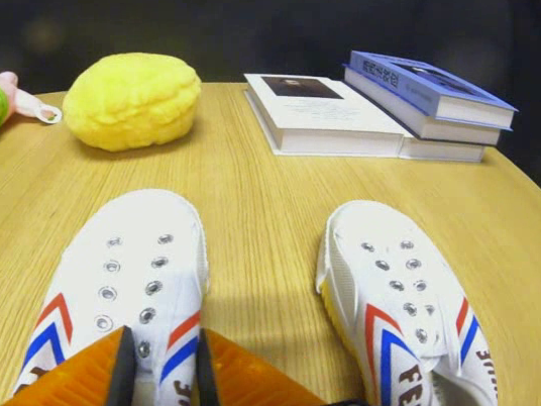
<question>Tell me the distance from the viewpoint to the spot at pixel (135,111). Measure in mm. Number only.</question>
<answer>296</answer>
<question>In the actual world, the spot at pixel (407,20) is how far from the spot at pixel (68,370) (mm)? Number only.</question>
<answer>880</answer>
<question>Now find how far the spot at pixel (199,64) is from the spot at pixel (165,14). Measure in mm. Number only.</question>
<answer>146</answer>
<question>Is the spot at pixel (199,64) or is the spot at pixel (151,159) the farther one from the camera?</question>
<answer>spot at pixel (199,64)</answer>
